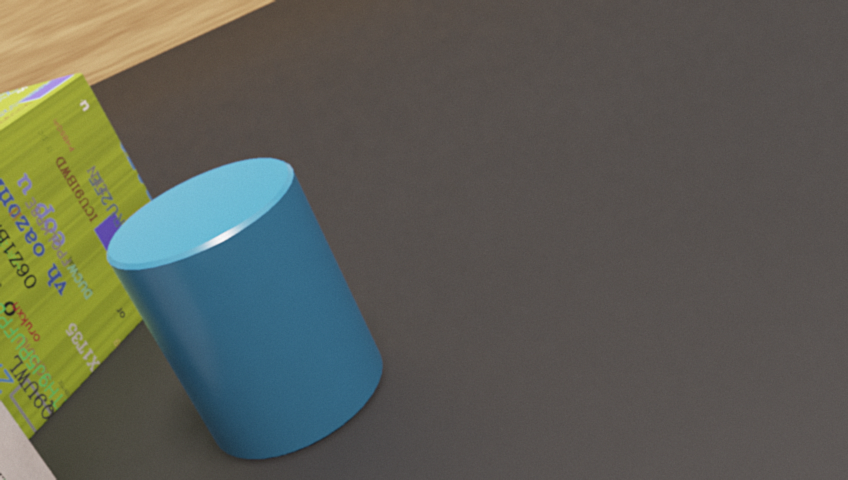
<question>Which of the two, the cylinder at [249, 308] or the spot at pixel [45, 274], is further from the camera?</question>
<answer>The spot at pixel [45, 274]</answer>
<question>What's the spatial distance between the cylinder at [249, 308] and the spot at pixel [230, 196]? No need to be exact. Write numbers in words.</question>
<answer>Three centimetres</answer>
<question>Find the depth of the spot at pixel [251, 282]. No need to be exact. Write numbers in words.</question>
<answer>Twenty-seven centimetres</answer>
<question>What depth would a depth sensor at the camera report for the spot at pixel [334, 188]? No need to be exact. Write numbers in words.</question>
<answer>Forty-six centimetres</answer>
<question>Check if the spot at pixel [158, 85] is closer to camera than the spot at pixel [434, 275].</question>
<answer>No</answer>
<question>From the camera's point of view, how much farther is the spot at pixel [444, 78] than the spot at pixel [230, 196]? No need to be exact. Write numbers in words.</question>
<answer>Twenty-five centimetres</answer>
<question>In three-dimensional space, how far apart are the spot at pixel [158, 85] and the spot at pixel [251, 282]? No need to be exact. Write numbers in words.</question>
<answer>Fifty-four centimetres</answer>
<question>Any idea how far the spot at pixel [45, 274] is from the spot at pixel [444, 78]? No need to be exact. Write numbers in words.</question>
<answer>Twenty-four centimetres</answer>
